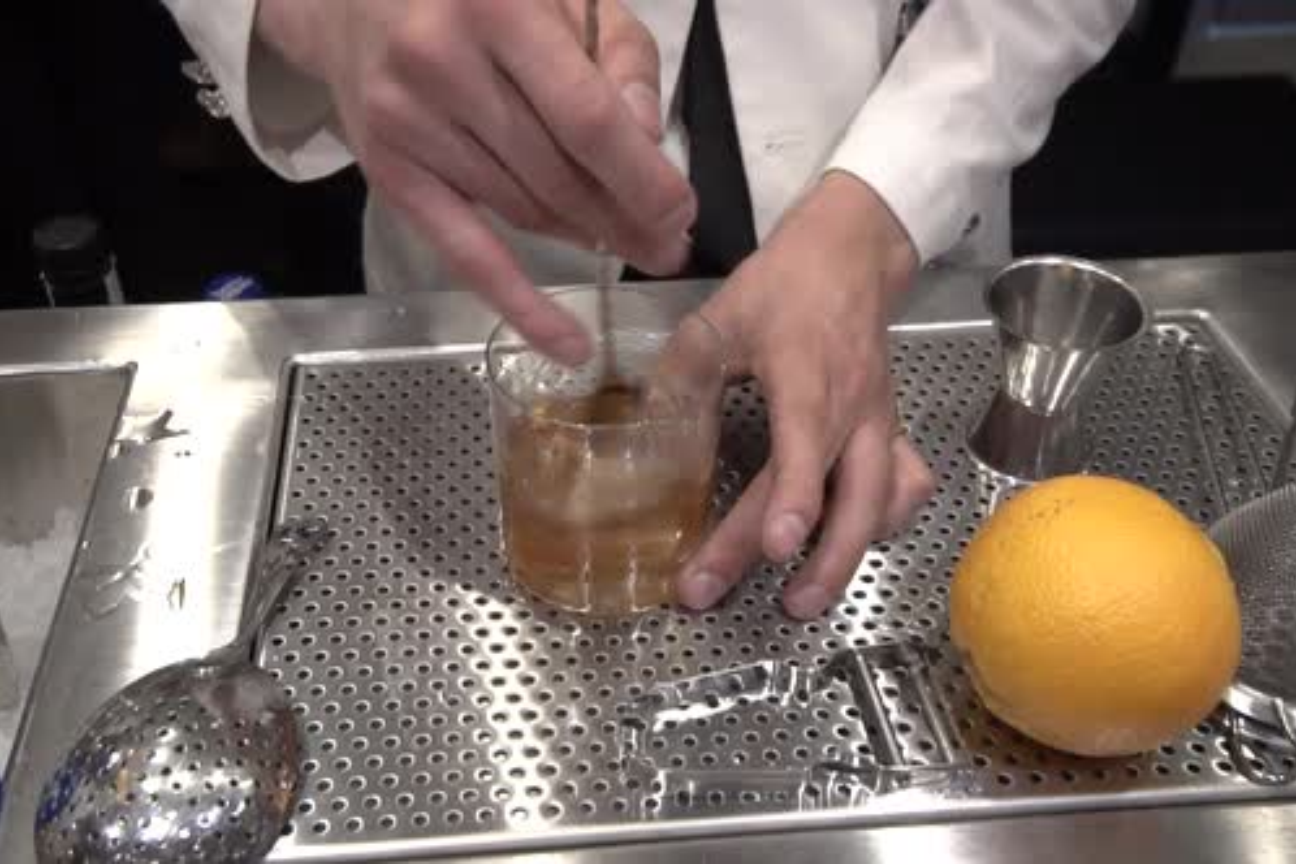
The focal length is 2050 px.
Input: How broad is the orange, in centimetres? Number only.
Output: 7.8
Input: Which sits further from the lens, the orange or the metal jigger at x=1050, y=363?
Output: metal jigger
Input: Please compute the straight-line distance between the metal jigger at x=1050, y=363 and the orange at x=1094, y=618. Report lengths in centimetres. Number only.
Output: 13.5
